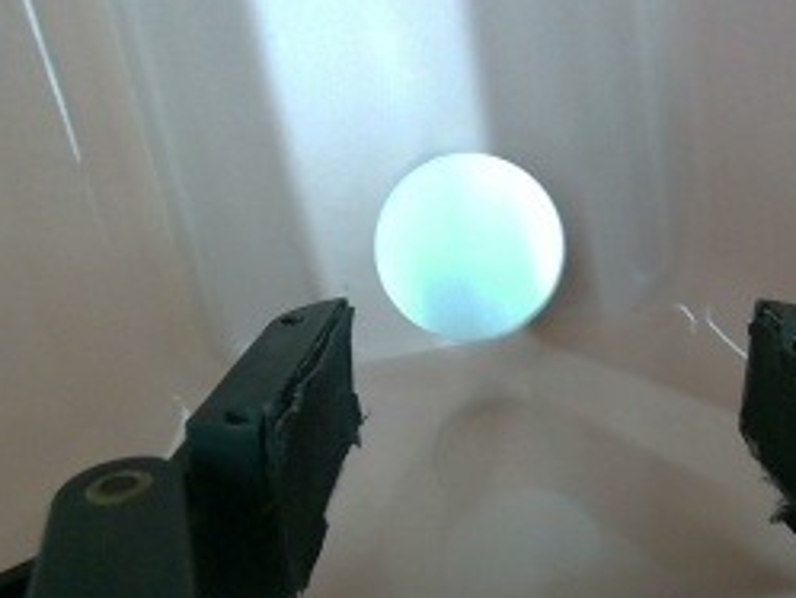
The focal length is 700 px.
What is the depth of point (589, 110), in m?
0.195
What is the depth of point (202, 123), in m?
0.186
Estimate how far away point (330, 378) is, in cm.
9.3
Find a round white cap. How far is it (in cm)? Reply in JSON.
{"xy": [465, 251], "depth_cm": 14.3}
